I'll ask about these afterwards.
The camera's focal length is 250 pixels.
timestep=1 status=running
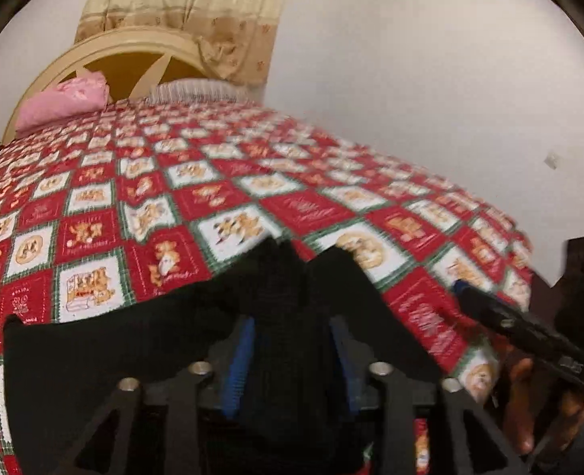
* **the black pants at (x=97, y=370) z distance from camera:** 0.095 m
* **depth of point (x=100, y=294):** 0.161 m
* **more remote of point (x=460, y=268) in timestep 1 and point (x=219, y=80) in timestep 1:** point (x=219, y=80) in timestep 1
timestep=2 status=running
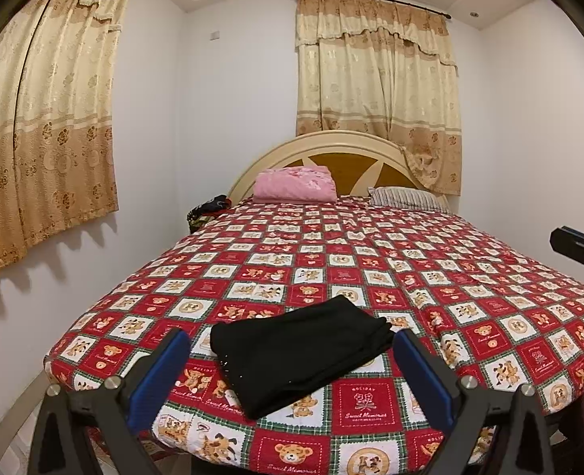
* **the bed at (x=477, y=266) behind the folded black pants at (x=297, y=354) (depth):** 0.319 m
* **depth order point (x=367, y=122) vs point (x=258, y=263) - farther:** point (x=367, y=122)
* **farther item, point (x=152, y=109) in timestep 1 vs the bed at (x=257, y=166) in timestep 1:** point (x=152, y=109) in timestep 1
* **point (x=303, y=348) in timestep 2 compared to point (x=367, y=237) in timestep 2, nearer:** point (x=303, y=348) in timestep 2
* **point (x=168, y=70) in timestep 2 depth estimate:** 1.489 m
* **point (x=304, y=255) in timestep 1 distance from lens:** 0.218 m
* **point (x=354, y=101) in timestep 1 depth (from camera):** 1.241 m
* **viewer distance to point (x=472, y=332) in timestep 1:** 0.173 m
